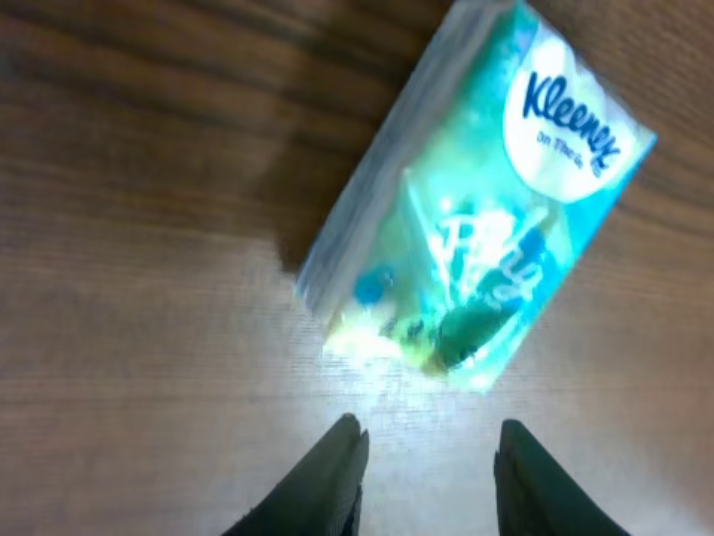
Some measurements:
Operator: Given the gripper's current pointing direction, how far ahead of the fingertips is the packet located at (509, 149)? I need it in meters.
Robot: approx. 0.019 m
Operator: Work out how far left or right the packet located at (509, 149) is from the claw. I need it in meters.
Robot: right: 0.015 m
